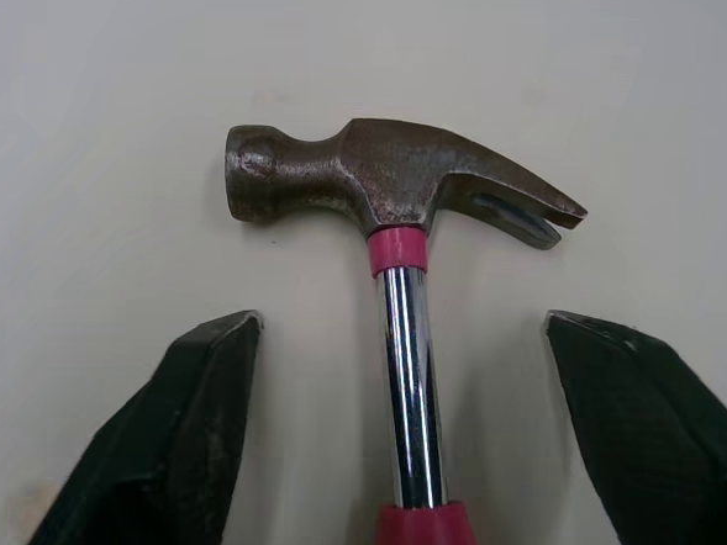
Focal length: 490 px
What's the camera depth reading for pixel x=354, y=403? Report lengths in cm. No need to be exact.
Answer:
Maybe 10 cm.
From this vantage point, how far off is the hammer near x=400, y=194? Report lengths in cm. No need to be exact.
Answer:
Estimated at 10 cm.
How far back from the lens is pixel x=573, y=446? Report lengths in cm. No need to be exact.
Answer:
Roughly 10 cm.
